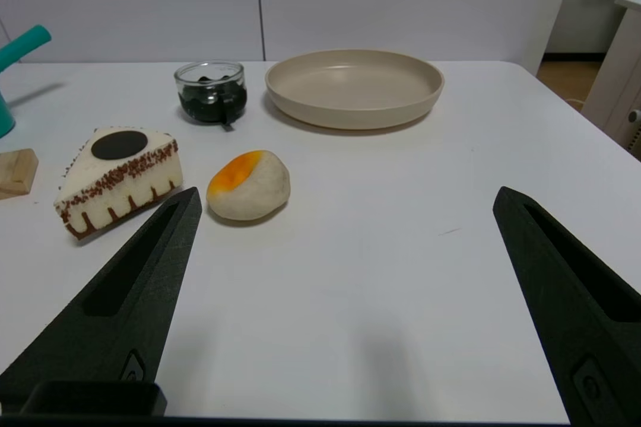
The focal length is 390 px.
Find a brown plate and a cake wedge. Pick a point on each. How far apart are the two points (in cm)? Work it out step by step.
Brown plate: at (354, 87), depth ≈ 51.4 cm
Cake wedge: at (118, 172), depth ≈ 27.4 cm
Offset in the image plane ≈ 24.0 cm
Depth offset = 51.4 - 27.4 = 24.0 cm
Straight-line distance = √(offset in the image plane² + depth offset²) = √(24.0² + 24.0²) = 33.9 cm
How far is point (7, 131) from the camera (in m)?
0.423
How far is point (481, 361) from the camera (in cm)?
21.0
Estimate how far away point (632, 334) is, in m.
0.074
